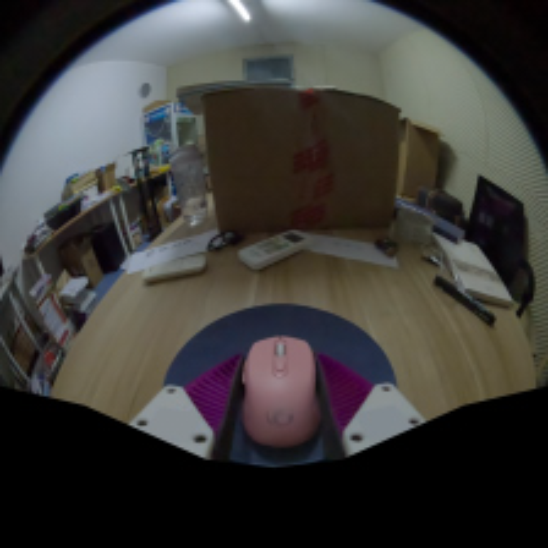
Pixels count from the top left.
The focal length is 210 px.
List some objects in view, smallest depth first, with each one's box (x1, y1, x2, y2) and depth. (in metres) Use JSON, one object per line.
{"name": "dark blue mouse pad", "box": [164, 303, 396, 467], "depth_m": 0.223}
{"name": "white remote control", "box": [142, 254, 206, 284], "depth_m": 0.342}
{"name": "white remote control", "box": [237, 230, 311, 269], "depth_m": 0.350}
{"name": "cardboard box", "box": [203, 88, 399, 232], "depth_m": 0.363}
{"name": "white paper sheet", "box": [308, 235, 399, 269], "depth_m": 0.384}
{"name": "white paper sheet", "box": [122, 230, 218, 274], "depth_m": 0.396}
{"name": "clear plastic container", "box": [169, 144, 208, 225], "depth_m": 0.439}
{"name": "cardboard box", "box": [396, 117, 440, 198], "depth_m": 1.339}
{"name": "cardboard box", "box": [95, 164, 117, 193], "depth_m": 1.590}

